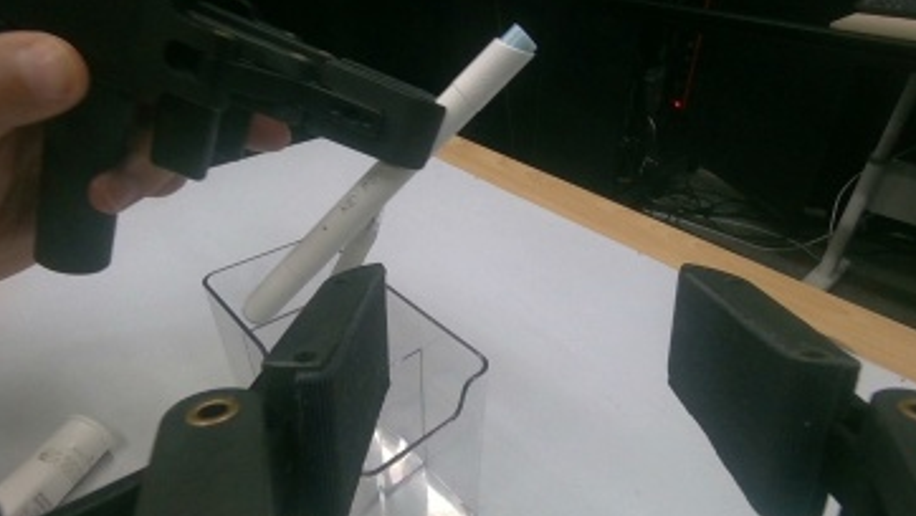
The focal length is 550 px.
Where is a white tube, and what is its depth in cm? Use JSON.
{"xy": [34, 491], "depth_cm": 24.5}
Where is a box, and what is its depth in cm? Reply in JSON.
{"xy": [416, 497], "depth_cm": 20.7}
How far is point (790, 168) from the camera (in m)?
1.683
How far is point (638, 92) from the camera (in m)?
1.930
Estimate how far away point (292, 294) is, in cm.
20.7
